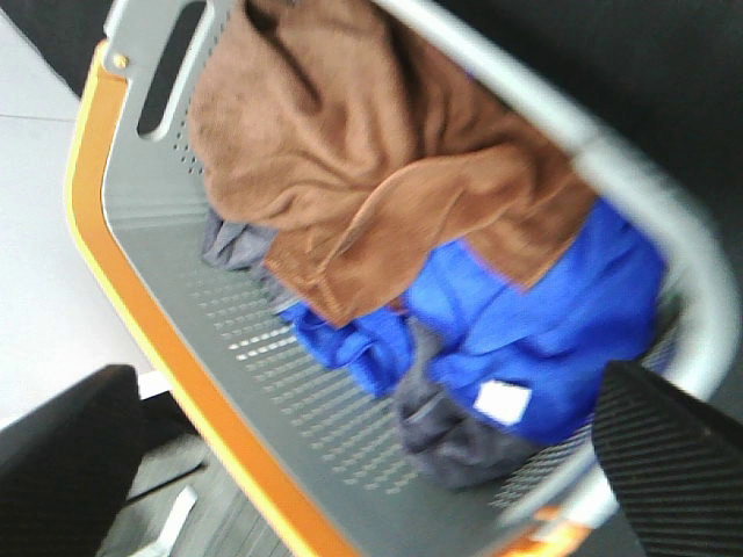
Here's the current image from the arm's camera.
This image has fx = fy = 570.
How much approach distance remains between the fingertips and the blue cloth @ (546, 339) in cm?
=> 18
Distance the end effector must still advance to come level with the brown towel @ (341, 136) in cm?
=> 27
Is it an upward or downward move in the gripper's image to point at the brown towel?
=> up
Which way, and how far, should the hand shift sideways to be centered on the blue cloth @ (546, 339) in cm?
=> right 10
